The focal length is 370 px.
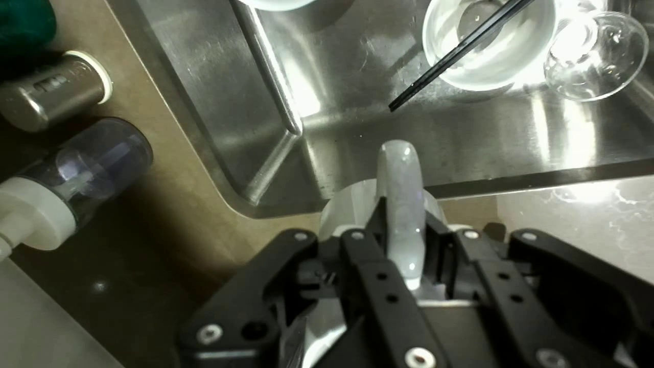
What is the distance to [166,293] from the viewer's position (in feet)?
1.496

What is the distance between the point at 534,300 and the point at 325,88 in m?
0.419

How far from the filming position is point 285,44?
0.452 metres

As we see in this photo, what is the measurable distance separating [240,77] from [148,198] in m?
0.167

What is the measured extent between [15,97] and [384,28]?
1.120 feet

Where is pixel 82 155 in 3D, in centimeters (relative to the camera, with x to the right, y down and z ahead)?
(-19.9, -2.4, 30.2)

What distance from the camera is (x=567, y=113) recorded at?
403 millimetres

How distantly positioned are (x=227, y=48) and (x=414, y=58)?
0.210 metres

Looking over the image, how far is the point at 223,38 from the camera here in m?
0.407

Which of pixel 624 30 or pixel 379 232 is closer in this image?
pixel 379 232

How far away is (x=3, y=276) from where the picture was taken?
0.314 metres

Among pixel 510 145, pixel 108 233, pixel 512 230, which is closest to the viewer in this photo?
pixel 512 230

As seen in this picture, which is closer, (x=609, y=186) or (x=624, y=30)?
(x=609, y=186)

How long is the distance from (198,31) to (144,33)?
2.81 inches

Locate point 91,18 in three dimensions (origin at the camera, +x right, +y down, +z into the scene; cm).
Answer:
(-18.5, -12.9, 29.1)

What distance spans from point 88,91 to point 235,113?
0.141m

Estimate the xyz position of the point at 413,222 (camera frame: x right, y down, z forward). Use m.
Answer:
(0.031, 0.014, 0.139)

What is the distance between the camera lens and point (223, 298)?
94 millimetres

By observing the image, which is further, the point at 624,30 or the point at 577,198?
the point at 624,30

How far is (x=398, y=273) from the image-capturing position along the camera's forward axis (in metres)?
0.096

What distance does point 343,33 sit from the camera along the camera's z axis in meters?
0.433

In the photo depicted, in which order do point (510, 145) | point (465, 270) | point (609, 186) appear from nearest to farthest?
1. point (465, 270)
2. point (609, 186)
3. point (510, 145)

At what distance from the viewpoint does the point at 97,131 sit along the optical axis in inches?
12.74
